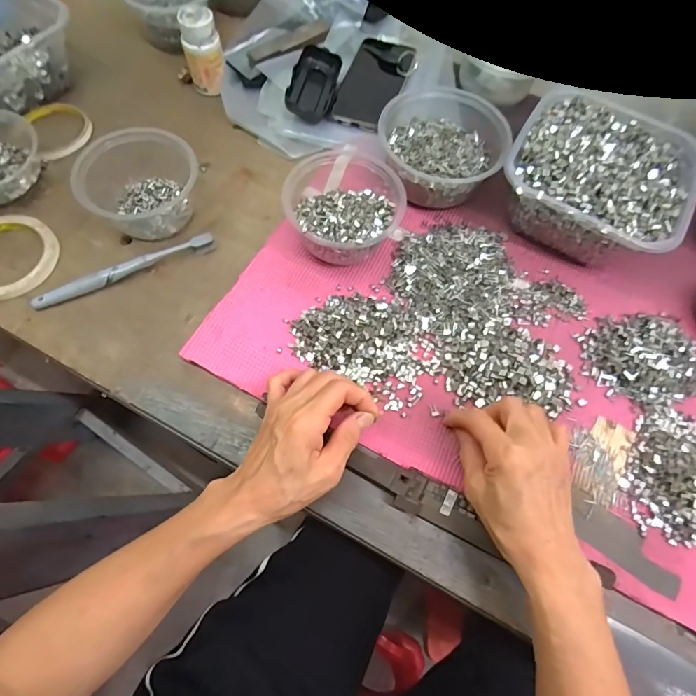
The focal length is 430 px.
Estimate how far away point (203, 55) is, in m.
0.499
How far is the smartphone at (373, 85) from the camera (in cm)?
54.8
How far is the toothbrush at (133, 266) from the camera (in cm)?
43.3
